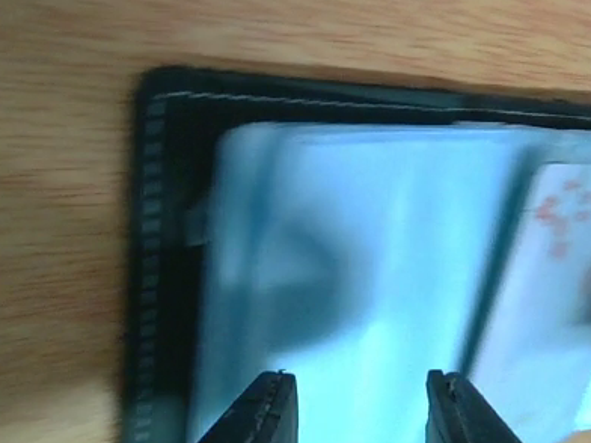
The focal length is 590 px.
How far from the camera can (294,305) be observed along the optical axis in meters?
0.10

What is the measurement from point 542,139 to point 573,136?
0.033ft

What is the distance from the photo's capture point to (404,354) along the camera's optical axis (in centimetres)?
12.1

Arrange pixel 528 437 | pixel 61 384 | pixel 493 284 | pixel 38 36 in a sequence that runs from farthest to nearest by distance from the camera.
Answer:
1. pixel 528 437
2. pixel 493 284
3. pixel 61 384
4. pixel 38 36

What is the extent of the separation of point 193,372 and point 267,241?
0.03 meters

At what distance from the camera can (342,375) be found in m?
0.11

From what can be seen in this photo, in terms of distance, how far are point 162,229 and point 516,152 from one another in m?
0.07

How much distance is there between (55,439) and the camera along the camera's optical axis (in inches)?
4.02

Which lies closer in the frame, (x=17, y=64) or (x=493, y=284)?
(x=17, y=64)

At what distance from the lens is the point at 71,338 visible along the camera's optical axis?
0.10 m

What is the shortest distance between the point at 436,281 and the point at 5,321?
0.244 ft

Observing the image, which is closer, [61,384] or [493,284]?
[61,384]

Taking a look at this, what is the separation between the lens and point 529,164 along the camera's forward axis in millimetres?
115

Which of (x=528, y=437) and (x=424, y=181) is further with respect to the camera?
(x=528, y=437)

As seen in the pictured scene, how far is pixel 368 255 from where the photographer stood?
0.10 meters

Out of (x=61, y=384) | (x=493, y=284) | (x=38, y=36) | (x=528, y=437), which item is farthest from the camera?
(x=528, y=437)

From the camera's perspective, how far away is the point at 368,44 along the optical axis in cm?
9.7

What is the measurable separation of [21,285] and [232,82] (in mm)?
42

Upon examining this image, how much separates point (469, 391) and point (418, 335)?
0.124ft

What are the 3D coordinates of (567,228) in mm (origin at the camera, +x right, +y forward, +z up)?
(61, 126, -2)

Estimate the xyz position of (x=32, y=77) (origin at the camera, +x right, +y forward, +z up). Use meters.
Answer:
(-0.033, 0.078, 0.018)

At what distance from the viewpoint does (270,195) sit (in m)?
0.09

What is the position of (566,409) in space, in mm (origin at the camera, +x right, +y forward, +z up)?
(77, 162, -53)
